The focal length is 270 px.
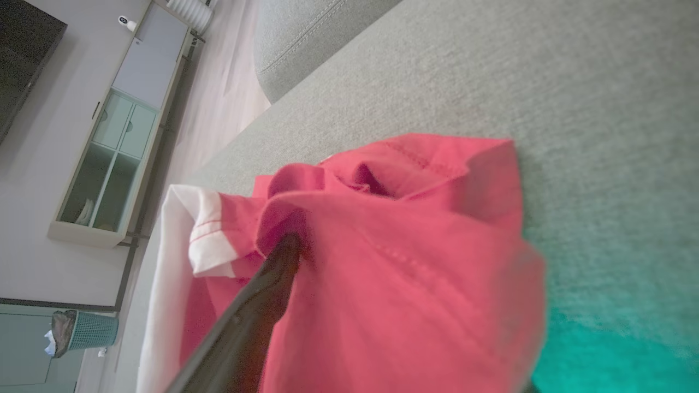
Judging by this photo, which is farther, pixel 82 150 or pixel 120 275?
pixel 120 275

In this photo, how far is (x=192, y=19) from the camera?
247.1cm

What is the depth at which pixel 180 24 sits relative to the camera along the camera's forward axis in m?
2.284

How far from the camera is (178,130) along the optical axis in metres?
2.089

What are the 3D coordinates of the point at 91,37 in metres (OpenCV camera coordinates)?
(-2.083, -1.461, 2.034)

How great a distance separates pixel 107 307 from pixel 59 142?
1.187 meters

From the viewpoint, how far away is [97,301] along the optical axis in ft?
5.646

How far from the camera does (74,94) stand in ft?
6.169

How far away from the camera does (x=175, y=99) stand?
7.976 ft

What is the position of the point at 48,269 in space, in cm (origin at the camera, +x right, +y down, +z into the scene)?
(-186.4, 31.9, 157.0)

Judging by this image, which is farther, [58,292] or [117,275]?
[117,275]

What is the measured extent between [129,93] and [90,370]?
78.43 inches

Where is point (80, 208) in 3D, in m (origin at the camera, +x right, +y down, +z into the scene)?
(-1.619, -0.061, 1.557)

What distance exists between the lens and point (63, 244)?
165.4 centimetres

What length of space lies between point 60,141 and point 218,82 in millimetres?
1196

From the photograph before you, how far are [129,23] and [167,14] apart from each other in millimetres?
353

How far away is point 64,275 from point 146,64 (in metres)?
1.595

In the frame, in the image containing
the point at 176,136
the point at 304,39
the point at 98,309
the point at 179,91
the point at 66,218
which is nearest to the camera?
the point at 304,39

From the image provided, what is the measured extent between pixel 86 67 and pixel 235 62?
1.414 meters

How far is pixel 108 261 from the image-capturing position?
182.4 centimetres

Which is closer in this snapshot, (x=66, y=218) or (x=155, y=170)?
(x=66, y=218)

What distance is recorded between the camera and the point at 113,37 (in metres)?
2.165

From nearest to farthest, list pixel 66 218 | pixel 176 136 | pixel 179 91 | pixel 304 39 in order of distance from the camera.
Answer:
1. pixel 304 39
2. pixel 66 218
3. pixel 176 136
4. pixel 179 91
